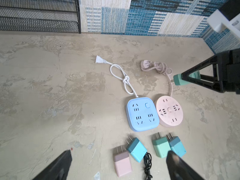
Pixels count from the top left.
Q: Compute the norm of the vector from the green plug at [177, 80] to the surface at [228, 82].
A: 9.3 centimeters
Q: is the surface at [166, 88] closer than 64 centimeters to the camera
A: yep
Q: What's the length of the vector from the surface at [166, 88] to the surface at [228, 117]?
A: 28.0 centimeters
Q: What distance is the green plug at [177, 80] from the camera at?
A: 25.4 centimeters
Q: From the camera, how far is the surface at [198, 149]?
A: 34.5 centimeters
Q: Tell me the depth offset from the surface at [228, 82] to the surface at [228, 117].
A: 25.6 centimeters
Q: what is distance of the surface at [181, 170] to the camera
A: 7.2 centimeters
